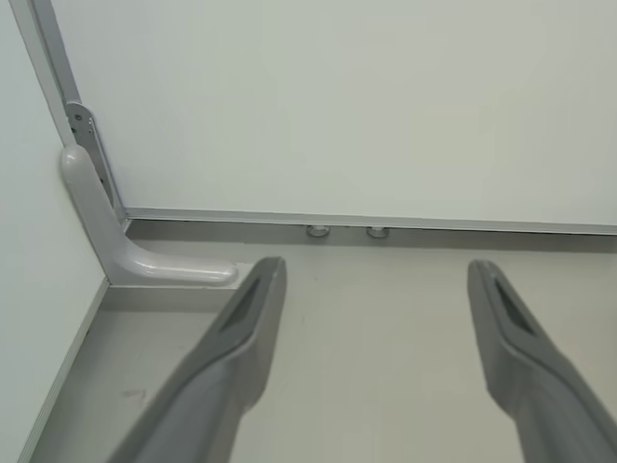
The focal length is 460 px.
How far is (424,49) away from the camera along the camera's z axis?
0.509 m

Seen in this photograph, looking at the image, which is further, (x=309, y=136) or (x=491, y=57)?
(x=309, y=136)

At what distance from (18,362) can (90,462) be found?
0.156m

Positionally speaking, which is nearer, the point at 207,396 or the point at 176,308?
the point at 207,396

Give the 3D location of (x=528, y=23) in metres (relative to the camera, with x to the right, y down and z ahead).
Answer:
(0.246, -0.234, 0.484)

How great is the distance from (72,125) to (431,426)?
22.12 inches

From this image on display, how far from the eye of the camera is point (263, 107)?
0.563 meters

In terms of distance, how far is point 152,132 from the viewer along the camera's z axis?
0.591 metres

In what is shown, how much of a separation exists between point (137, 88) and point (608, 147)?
61.1 centimetres

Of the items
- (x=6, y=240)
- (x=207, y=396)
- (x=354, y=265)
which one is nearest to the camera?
(x=207, y=396)

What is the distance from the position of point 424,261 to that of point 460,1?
1.257 feet

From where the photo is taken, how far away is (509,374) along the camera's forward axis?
75 millimetres

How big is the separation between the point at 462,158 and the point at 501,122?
68 mm

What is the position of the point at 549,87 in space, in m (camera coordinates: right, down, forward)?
(0.297, -0.179, 0.529)

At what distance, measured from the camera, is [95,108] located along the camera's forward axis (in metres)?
0.571

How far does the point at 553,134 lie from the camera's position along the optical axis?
571mm

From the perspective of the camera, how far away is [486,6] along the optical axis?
0.476 m

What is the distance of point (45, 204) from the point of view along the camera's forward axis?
44.2 centimetres

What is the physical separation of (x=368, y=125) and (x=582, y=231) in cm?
40.2

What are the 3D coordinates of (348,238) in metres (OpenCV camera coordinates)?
(0.069, 0.012, 0.757)

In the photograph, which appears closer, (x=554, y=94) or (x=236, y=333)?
(x=236, y=333)

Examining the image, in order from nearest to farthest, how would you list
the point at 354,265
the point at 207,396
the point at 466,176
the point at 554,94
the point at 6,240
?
the point at 207,396 → the point at 6,240 → the point at 554,94 → the point at 466,176 → the point at 354,265

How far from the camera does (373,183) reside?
0.632 metres
